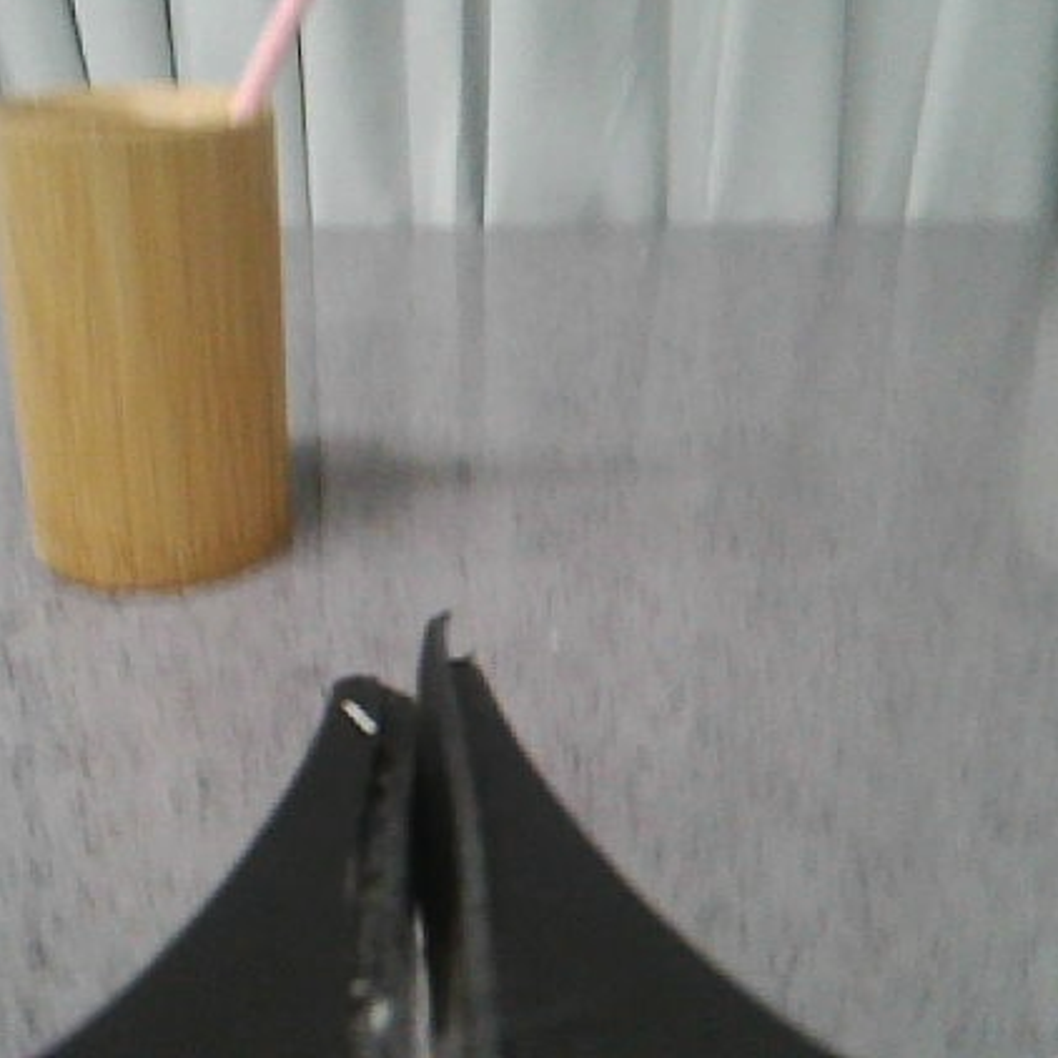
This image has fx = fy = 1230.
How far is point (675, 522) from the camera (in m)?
0.396
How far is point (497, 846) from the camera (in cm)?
8.2
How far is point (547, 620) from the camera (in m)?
0.343
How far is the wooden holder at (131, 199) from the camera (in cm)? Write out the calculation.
True size: about 7.6 cm
Opposite edges: (11, 349), (283, 324)
Apparent size = sqrt((283 - 11)^2 + (349 - 324)^2) = 273 px
Distance from the camera = focal length * true size / apparent size = 1230 * 7.6 / 273 = 34.2 cm
